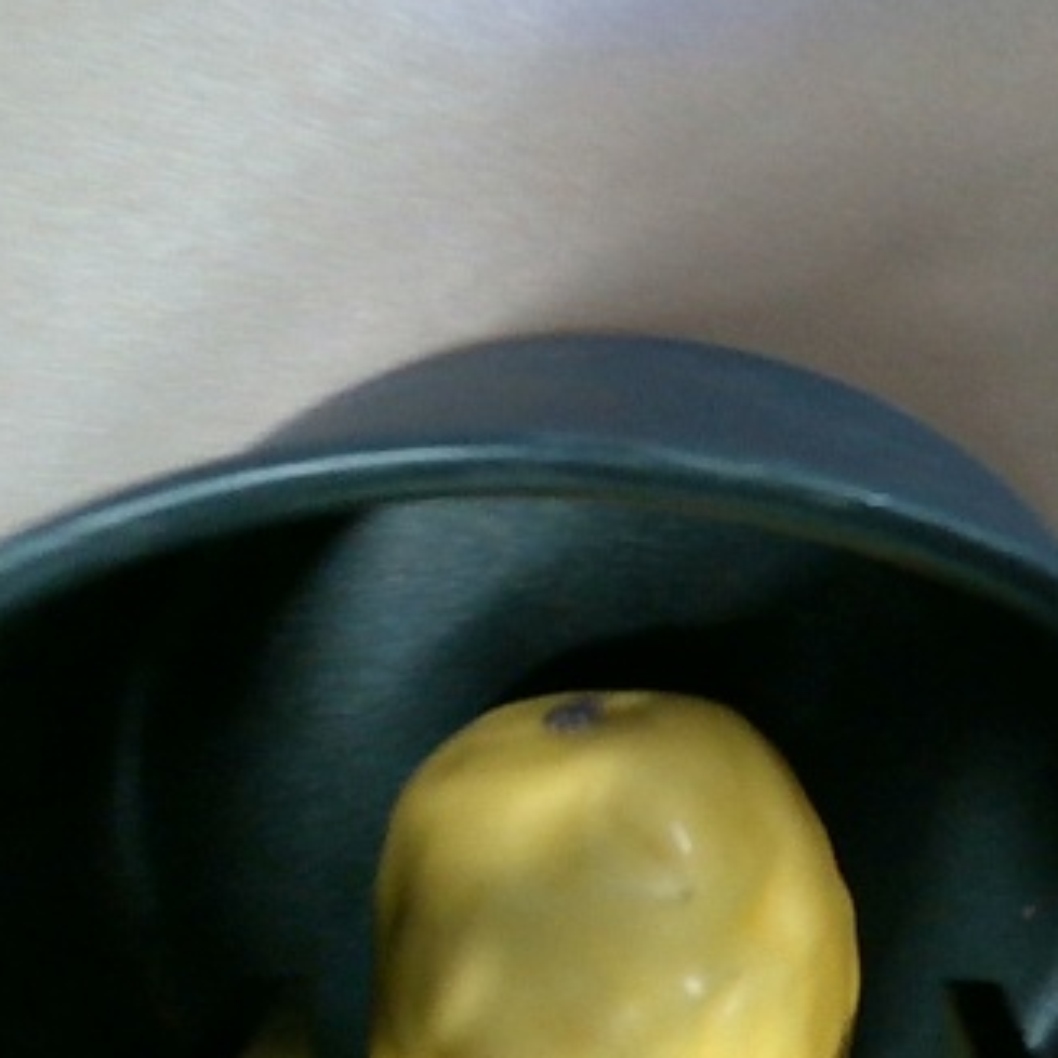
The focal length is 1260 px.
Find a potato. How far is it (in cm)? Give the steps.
Position in the image: (615, 1049)
Edge pixels: (373, 1004), (853, 1026)
Size in pixels = √((853 - 373)² + (1026 - 1004)²) = 481 px
Real size ≈ 5.8 cm
Distance from the camera = focal length × real size / size in pixels = 1260 × 5.8 / 481 = 15.2 cm
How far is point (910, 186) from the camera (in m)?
0.160
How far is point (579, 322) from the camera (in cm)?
16.6
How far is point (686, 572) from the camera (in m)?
0.175
